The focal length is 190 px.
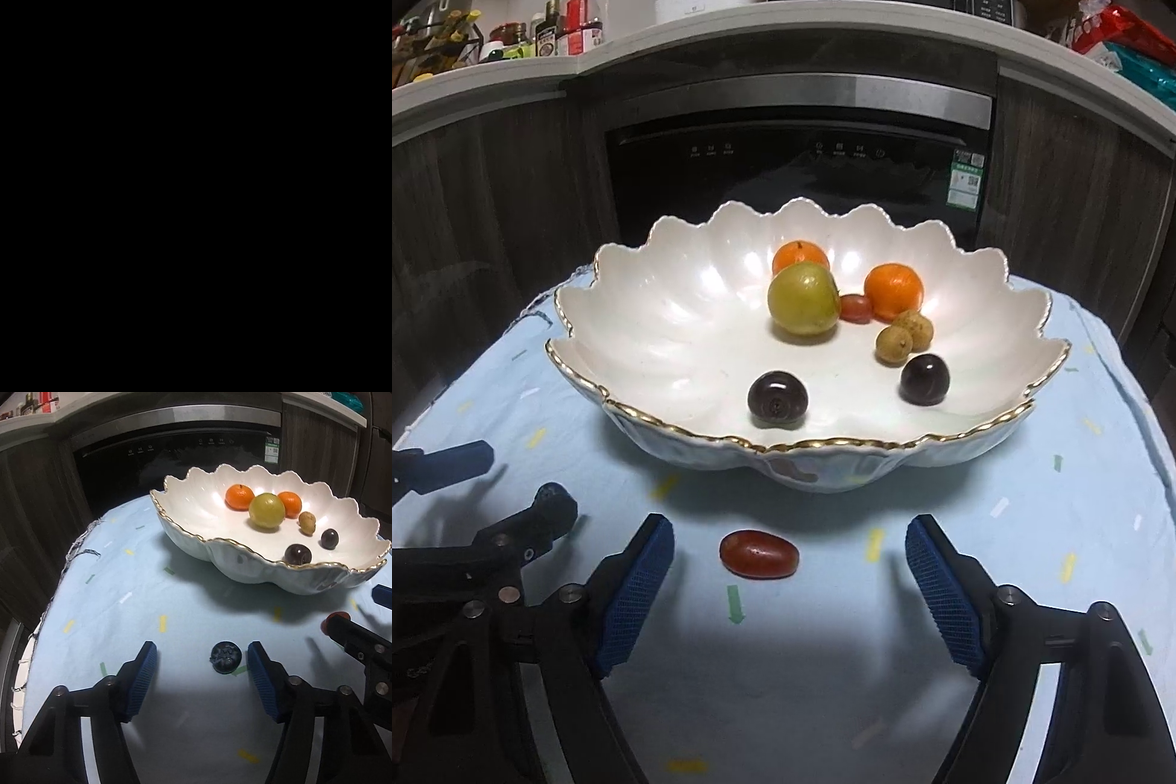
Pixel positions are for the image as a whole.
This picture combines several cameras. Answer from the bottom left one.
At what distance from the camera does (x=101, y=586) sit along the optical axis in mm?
179

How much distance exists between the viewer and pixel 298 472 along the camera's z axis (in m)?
0.430

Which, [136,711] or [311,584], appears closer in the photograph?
[136,711]

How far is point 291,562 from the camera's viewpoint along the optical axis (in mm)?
163

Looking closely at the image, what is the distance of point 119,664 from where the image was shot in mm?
122

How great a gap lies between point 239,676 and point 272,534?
17.9cm

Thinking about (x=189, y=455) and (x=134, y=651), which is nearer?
(x=134, y=651)

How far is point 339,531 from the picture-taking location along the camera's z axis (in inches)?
7.83

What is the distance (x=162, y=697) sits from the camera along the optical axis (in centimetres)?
10.5

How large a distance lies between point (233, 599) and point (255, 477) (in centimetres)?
24.9

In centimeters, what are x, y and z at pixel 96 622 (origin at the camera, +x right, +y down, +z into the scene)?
(-9.1, 3.0, 14.9)

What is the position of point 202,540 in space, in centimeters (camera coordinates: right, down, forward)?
(0.4, -3.2, 12.1)

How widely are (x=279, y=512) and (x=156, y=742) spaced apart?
0.834ft

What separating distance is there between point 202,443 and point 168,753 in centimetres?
57.4

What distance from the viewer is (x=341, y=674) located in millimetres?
98

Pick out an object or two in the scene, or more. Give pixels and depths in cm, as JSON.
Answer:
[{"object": "dark blueberry", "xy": [226, 657], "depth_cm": 11.3}]

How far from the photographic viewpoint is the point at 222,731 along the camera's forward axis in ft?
0.286

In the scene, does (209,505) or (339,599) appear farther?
(209,505)
